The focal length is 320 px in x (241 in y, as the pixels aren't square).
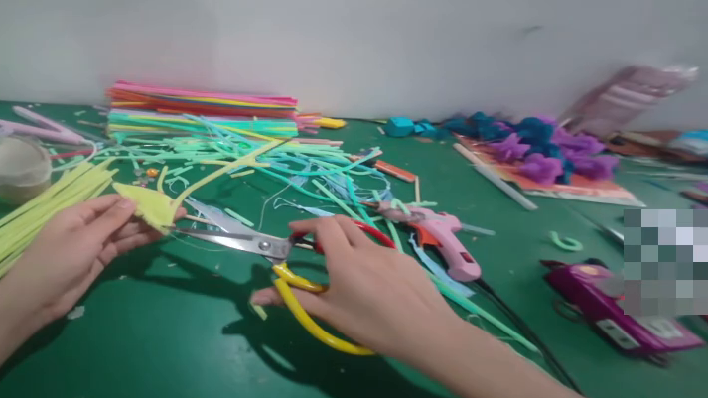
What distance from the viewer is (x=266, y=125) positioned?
498 mm

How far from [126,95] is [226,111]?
161 millimetres

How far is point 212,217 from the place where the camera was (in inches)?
14.24

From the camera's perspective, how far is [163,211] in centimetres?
24.6

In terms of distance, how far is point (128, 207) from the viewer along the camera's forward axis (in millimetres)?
228

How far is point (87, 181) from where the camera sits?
0.305 metres

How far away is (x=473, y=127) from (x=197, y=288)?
27.29 inches

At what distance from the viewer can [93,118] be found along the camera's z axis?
0.400 metres

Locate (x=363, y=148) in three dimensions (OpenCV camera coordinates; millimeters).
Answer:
(19, -119, 614)

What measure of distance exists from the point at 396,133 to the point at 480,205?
0.228 meters

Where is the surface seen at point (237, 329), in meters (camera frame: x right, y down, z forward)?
(-0.100, 0.149, 0.293)

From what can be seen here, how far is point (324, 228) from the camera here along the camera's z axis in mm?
269

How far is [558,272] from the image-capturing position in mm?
500

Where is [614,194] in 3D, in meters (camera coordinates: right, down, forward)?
(0.408, -0.028, 0.764)

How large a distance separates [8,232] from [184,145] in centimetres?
26.4

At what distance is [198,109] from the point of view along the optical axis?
1.409 feet

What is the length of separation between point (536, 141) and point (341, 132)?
0.360 m
